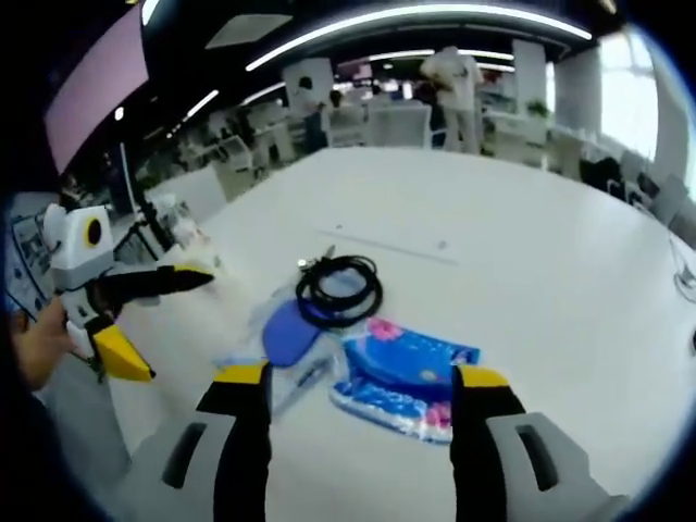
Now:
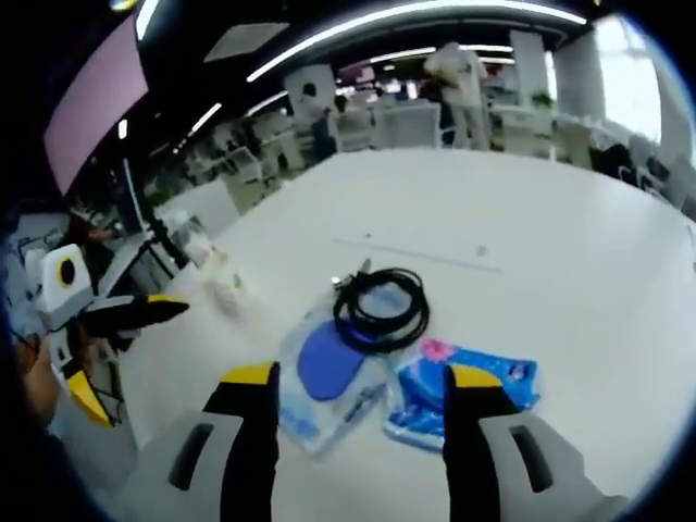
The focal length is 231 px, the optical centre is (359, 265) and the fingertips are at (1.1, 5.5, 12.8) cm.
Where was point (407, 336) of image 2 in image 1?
[360, 315]
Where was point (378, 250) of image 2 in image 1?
[346, 240]
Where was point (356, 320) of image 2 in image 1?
[316, 299]
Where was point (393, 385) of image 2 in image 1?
[339, 356]
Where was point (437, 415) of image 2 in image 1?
[379, 388]
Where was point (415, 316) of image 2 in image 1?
[368, 297]
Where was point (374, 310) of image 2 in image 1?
[333, 291]
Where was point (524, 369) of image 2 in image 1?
[467, 355]
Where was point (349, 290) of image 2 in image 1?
[313, 273]
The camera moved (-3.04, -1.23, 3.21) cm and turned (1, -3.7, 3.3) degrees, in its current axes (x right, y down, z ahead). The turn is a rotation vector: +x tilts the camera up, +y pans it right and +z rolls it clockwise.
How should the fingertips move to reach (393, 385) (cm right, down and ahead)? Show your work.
Same point in image 1: (339, 356)
Lens distortion: too large to triangulate
Estimated depth ≈ 18.0 cm
Right of the camera ≈ 2.9 cm
Down from the camera ≈ 10.5 cm
Offset = (right, down, depth) - fingertips = (2.9, 10.5, 18.0) - (1.1, 5.5, 12.8) = (1.8, 5.0, 5.2) cm
Between the fingers? no
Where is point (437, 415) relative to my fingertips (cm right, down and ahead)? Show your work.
Same point in image 1: (379, 388)
Lens distortion: too large to triangulate
Estimated depth ≈ 16.5 cm
Right of the camera ≈ 7.0 cm
Down from the camera ≈ 13.5 cm
Offset = (right, down, depth) - fingertips = (7.0, 13.5, 16.5) - (1.1, 5.5, 12.8) = (5.9, 8.0, 3.7) cm
Between the fingers? no
